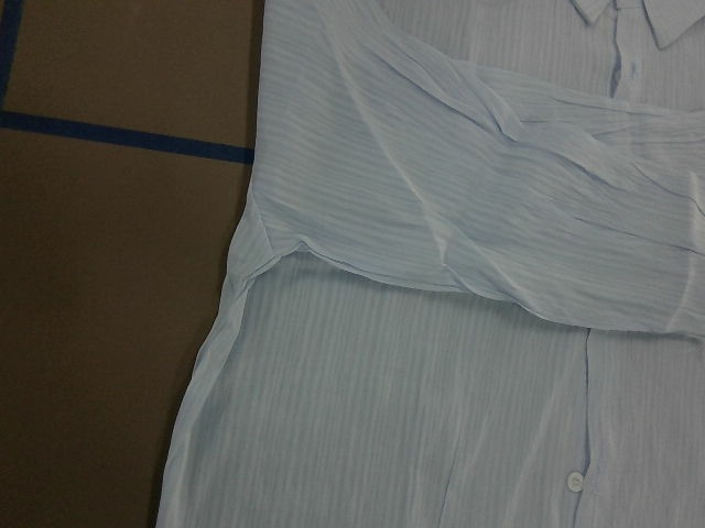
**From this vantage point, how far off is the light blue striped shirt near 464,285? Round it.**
The camera is 33 centimetres from the light blue striped shirt near 464,285.

